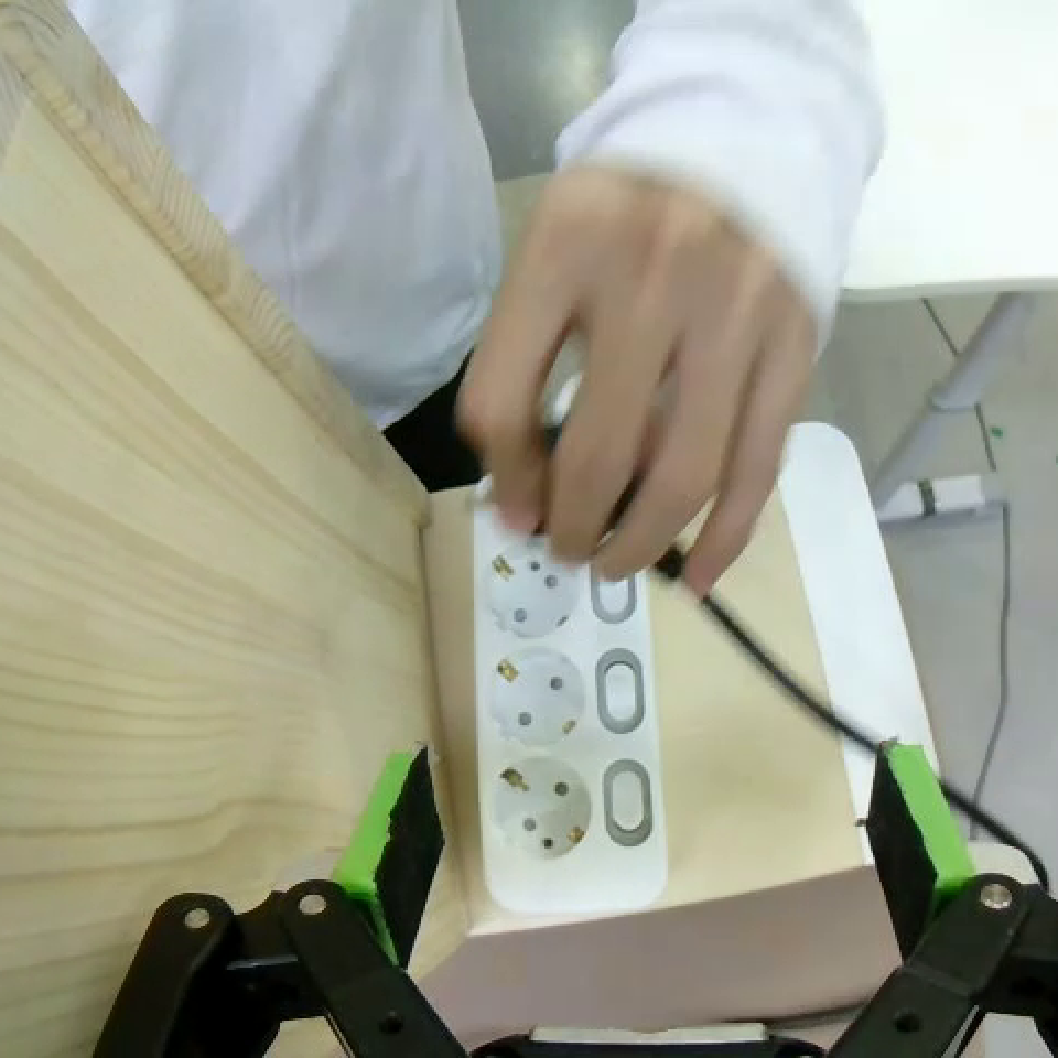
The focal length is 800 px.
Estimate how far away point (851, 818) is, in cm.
31.3
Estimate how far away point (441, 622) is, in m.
0.341
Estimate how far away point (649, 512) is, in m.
0.192
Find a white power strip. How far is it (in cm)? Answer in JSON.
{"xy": [567, 695], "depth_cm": 29.7}
